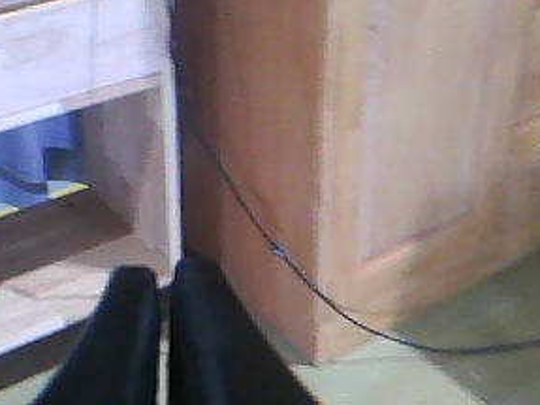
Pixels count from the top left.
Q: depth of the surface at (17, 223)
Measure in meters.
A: 1.552 meters
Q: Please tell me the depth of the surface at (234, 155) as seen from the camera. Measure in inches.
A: 56.6 inches
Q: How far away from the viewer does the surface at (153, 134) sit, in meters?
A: 1.351 meters
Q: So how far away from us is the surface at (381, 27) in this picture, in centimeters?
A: 121.6 centimeters
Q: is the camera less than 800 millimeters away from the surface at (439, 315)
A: no
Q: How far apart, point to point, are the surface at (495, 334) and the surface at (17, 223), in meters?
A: 0.788 meters
